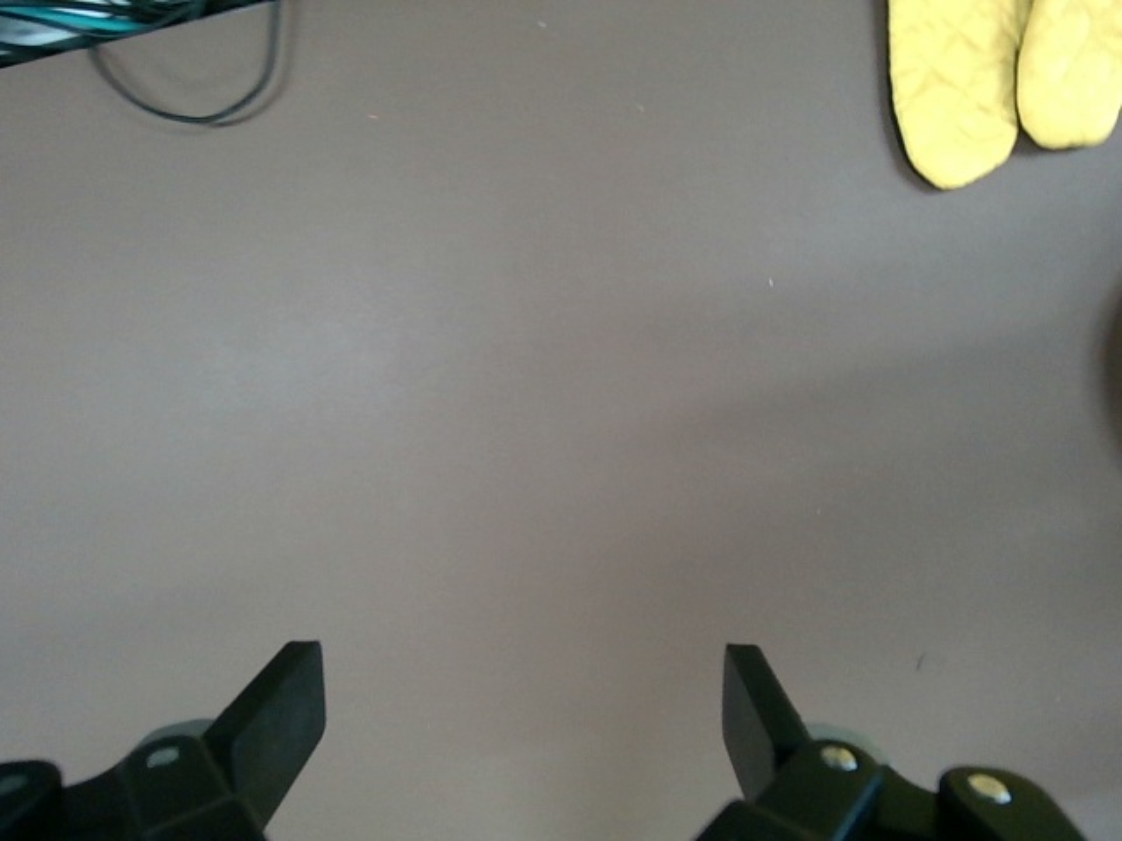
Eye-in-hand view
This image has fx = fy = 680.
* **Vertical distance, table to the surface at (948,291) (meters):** 0.00
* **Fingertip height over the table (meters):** 0.43
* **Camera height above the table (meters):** 0.59
